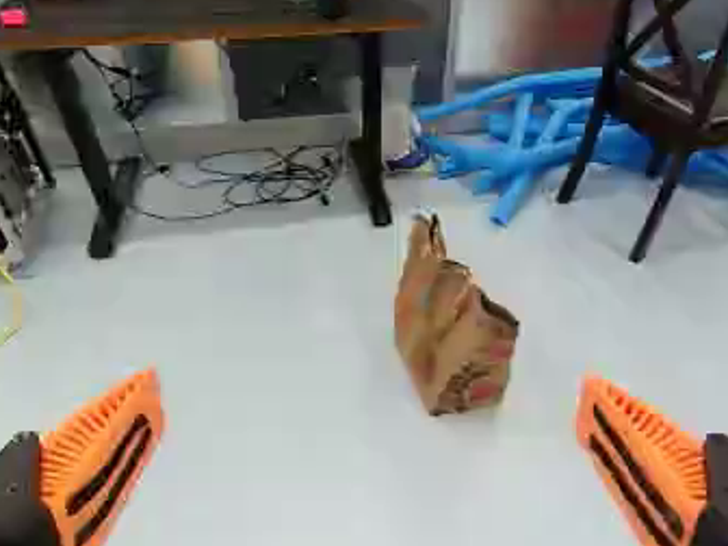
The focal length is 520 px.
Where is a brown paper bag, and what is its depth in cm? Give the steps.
Location: (453, 339)
Opposite edges: (410, 241), (491, 404)
Apparent size = √((491 − 410)² + (404 − 241)²) = 182 px
True size ≈ 41.5 cm
Depth = focal length × true size / apparent size = 520 × 41.5 / 182 = 118.6 cm
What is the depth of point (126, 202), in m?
1.806
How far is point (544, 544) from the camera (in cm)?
96.8
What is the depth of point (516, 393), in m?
1.227
